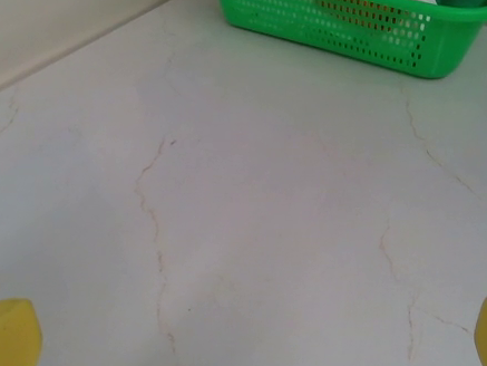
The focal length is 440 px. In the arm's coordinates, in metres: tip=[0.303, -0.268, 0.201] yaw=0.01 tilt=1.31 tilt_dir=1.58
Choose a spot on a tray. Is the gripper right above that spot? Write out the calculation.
Tray: at (371, 15)
Going straight down, the gripper lands: below the image
Offset right in the image ≈ 0.123 m
Offset up in the image ≈ 0.395 m
Image right, in the arm's axes = (cos(yaw), sin(yaw)) = (cos(0.01), sin(0.01)) = (1.000, 0.010)
Image up, in the arm's axes = (-sin(yaw), cos(yaw)) = (-0.010, 1.000)
Move = offset right × image right + offset up × image up = 0.123 × (1.000, 0.010) + 0.395 × (-0.010, 1.000) = (0.119, 0.396) m
New position = tip + move = (0.303, -0.268) + (0.119, 0.396) = (0.422, 0.128) m
Distance to move = √(0.119² + 0.396²) = 0.413 m
Lined up (within 0.02 m)? 0.413 ≥ 0.02, so no
